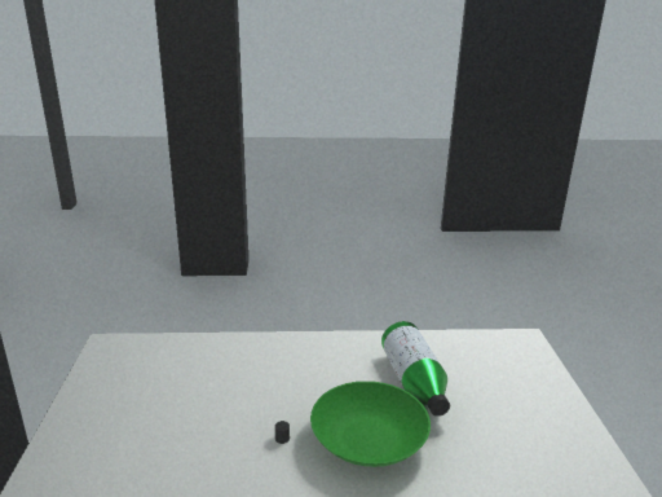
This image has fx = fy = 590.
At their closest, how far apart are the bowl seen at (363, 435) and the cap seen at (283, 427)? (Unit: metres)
0.032
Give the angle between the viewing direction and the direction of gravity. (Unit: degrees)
65
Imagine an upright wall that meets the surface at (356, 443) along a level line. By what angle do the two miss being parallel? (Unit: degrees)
90
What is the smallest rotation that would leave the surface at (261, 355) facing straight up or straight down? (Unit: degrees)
0
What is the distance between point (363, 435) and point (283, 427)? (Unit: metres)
0.114
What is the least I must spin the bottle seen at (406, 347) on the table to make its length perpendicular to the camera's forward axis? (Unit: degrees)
77
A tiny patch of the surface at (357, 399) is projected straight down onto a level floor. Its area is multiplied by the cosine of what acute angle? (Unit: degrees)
44
